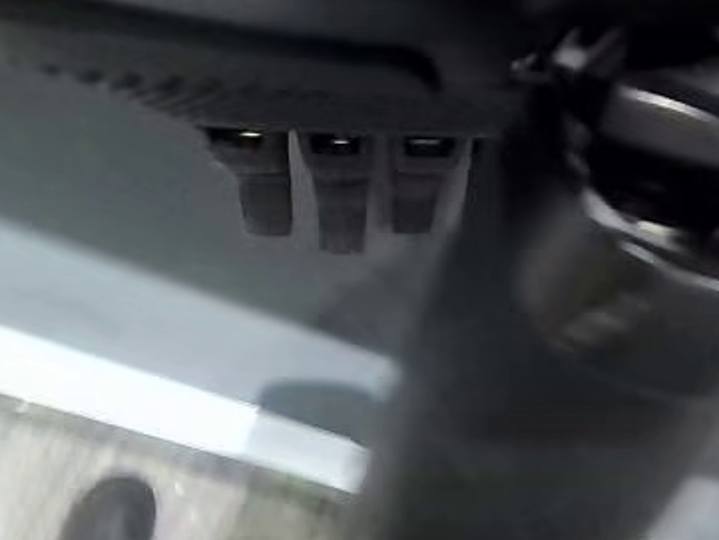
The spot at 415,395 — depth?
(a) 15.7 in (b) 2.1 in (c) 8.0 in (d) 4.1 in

d

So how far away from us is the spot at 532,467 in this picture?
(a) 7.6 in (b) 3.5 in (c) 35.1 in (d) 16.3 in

b

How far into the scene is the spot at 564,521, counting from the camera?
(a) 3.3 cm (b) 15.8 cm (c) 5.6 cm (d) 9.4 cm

d

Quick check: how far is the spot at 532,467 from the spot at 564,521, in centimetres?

1.2 cm.

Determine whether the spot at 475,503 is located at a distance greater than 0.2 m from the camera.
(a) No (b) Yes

a

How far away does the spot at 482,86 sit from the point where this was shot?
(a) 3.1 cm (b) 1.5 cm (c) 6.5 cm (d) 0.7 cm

c

